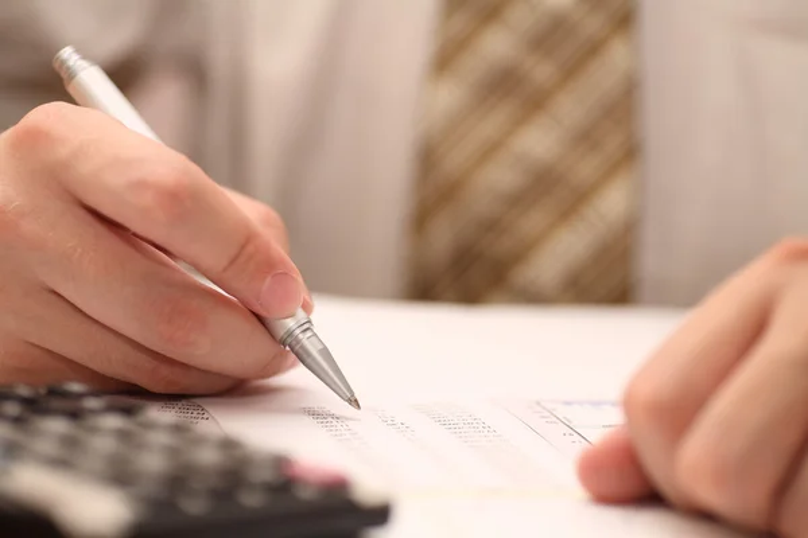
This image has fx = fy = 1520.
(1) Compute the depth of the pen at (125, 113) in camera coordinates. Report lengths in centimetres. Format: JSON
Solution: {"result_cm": 41.0}
